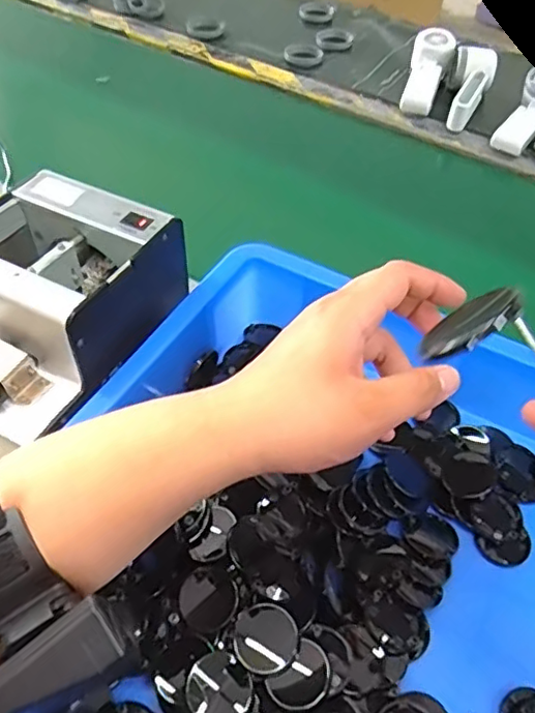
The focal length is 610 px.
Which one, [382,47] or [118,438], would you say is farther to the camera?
[382,47]

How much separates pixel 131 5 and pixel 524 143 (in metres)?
0.71

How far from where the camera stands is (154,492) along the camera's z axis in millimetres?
284

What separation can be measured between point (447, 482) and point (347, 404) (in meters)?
0.20

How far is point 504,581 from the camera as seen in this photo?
1.336 ft

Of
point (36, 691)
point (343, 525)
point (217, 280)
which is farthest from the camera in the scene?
point (217, 280)

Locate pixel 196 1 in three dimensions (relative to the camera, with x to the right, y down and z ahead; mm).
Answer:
(-128, -634, 1084)

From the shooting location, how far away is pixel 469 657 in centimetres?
37.6

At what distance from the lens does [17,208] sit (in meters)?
0.46

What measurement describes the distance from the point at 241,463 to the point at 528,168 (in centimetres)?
65.7

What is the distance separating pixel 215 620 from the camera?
0.38 m

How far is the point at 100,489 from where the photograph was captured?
279mm

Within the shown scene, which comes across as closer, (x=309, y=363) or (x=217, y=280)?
(x=309, y=363)

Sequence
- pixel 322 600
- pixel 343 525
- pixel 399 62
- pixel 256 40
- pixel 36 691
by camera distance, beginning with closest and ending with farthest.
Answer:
pixel 36 691, pixel 322 600, pixel 343 525, pixel 399 62, pixel 256 40

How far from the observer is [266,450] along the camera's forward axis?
29.0 cm

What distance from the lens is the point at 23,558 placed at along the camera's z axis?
0.27m

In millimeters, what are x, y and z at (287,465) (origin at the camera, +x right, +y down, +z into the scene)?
(10, 52, 295)

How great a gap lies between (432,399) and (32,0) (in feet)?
3.69

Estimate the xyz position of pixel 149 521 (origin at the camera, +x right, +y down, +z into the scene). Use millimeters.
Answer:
(-56, 78, 294)

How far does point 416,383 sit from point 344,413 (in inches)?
1.66

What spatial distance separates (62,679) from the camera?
10.25 inches

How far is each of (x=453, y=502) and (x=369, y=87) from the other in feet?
2.22

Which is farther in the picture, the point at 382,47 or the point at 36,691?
the point at 382,47
